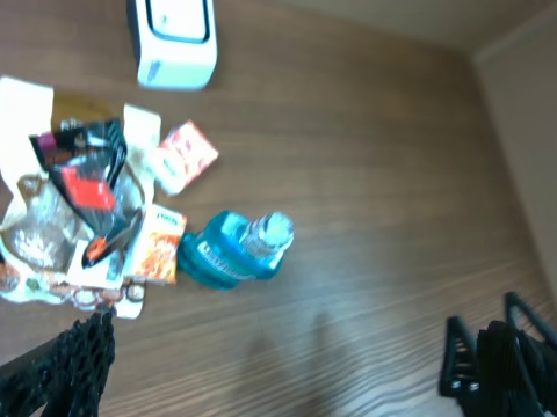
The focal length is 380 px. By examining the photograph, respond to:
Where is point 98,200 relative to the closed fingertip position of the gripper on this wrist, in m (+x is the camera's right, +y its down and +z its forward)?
(-0.166, -0.041, 0.251)

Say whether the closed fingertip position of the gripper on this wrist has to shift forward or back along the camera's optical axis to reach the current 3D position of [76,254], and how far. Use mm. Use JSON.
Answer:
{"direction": "forward", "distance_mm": 255}

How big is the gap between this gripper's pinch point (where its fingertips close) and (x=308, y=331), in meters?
0.41

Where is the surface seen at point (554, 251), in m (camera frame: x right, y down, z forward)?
(0.616, 0.097, 0.808)

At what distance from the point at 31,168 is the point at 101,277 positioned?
12.1 centimetres

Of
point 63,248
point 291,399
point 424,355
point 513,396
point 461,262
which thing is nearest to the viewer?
point 513,396

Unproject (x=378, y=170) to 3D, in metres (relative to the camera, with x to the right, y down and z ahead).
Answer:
(0.169, -0.064, 0.627)

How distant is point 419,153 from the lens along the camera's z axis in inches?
27.47

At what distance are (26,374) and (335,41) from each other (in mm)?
695

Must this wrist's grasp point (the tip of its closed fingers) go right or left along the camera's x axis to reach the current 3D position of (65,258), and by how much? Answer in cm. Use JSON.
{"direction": "left", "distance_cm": 19.5}

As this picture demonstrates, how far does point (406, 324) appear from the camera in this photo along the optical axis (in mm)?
565

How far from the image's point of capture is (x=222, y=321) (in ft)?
1.41

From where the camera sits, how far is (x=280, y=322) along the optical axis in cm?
46.4

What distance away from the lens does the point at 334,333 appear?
0.50 metres

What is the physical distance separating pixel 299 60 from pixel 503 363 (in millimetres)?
591

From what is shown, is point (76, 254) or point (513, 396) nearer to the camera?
point (513, 396)

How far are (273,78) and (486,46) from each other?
64.3 centimetres

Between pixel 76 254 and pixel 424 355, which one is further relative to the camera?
pixel 424 355

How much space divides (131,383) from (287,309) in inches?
7.51

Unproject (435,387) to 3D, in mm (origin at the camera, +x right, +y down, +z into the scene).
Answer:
(240, 273, 559)

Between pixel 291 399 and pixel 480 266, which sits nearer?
pixel 291 399

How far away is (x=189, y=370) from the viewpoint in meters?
0.40

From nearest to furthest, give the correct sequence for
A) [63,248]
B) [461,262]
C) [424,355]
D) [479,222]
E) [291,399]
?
1. [63,248]
2. [291,399]
3. [424,355]
4. [461,262]
5. [479,222]

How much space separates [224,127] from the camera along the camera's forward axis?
1.641ft

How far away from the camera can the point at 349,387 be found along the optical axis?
0.49m

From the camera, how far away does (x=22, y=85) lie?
37.3 cm

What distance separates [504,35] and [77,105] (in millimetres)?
930
